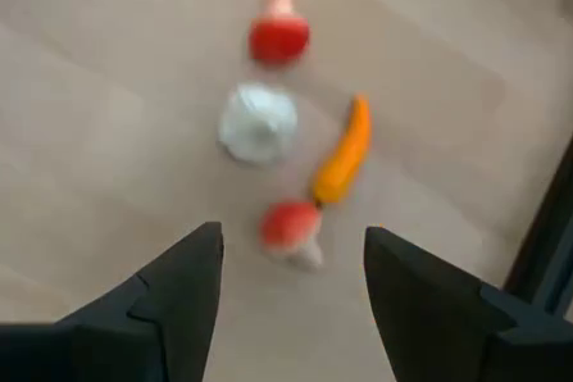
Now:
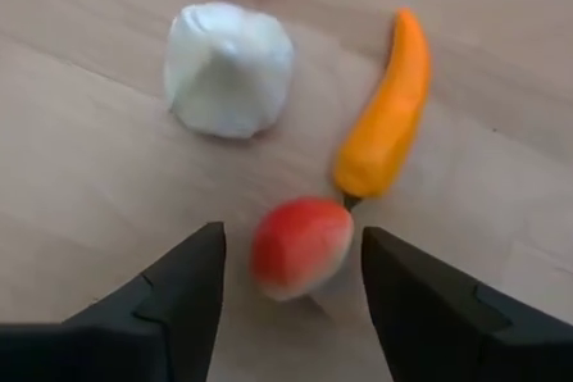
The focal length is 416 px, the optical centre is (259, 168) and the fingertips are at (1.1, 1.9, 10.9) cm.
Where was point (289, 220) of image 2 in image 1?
[286, 212]
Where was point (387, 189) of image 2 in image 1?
[341, 199]
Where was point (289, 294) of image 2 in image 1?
[284, 252]
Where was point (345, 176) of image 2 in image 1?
[318, 190]
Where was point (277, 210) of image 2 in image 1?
[278, 206]
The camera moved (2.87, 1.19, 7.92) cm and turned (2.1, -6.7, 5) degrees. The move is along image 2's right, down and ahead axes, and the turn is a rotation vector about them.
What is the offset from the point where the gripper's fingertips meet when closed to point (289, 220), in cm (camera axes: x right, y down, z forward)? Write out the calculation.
Same point in image 1: (286, 212)
Lens distortion: small
With the camera's turn undone = (286, 212) rotated by (-2.1, 6.7, -5) degrees = (340, 224)
Shift in x = 340 - 289 = 51 px
Pixels from centre = 340 - 259 = 81 px
Depth = (focal length * move right - pixels from centre * move ahead) / shift = (416 * 2.87 - 81 * 7.92) / 51 = (1193.92 - 641.52) / 51 = 552.4 / 51 = 10.8 cm
Right of the camera = (x - centre x) * depth / focal length = (289 - 259) * 10.8 / 416 = 0.8 cm
Down from the camera = (y - centre y) * depth / focal length = (220 - 168) * 10.8 / 416 = 1.4 cm
From the fingertips = (right, down, depth) - fingertips = (0.8, 1.4, 10.8) - (1.1, 1.9, 10.9) = (-0.3, -0.5, -0.1) cm
Between the fingers? yes
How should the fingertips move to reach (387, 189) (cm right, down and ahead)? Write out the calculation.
Same point in image 1: (341, 199)
Lens distortion: small
With the camera's turn undone = (341, 199) rotated by (-2.1, 6.7, -5) degrees = (396, 206)
Shift in y = 206 - 189 = 17 px
Pixels from centre = 206 - 168 = 38 px
Depth = (focal length * move down - pixels from centre * move ahead) / shift = (416 * 1.19 - 38 * 7.92) / 17 = (495.04 - 300.96) / 17 = 194.08 / 17 = 11.4 cm
Right of the camera = (x - centre x) * depth / focal length = (387 - 259) * 11.4 / 416 = 3.5 cm
Down from the camera = (y - centre y) * depth / focal length = (189 - 168) * 11.4 / 416 = 0.6 cm
From the fingertips = (right, down, depth) - fingertips = (3.5, 0.6, 11.4) - (1.1, 1.9, 10.9) = (2.4, -1.3, 0.5) cm
Between the fingers? maybe
